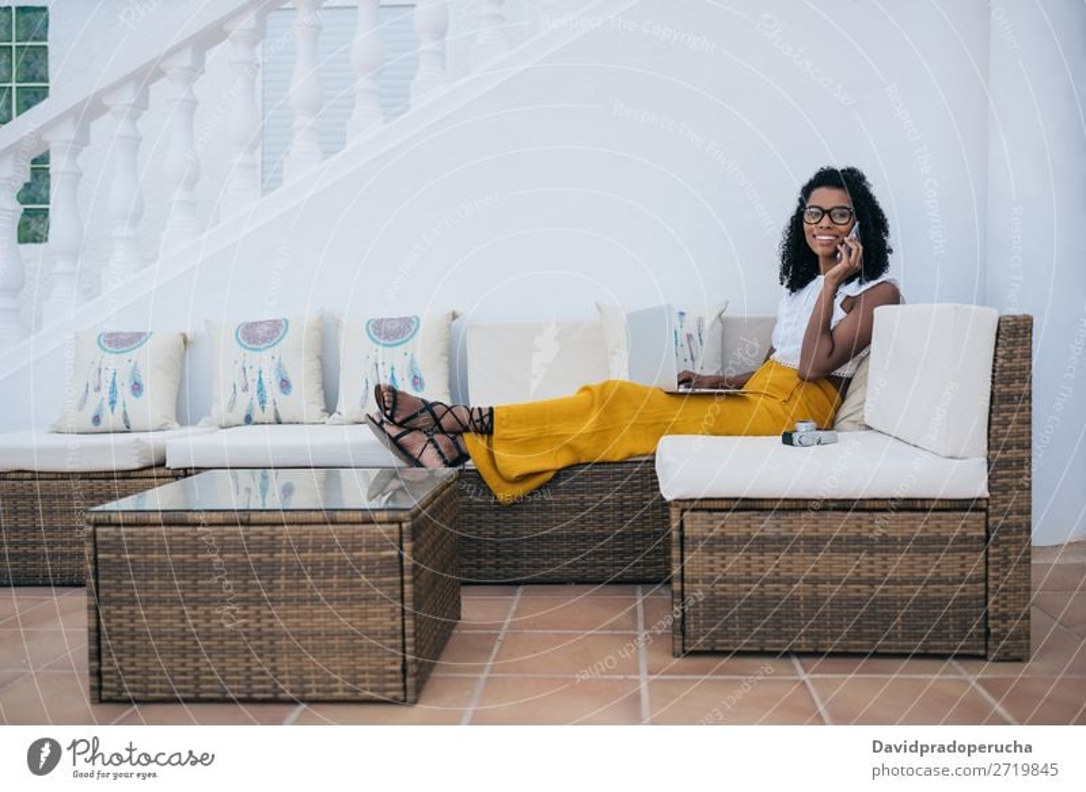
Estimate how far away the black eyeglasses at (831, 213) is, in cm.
283.7
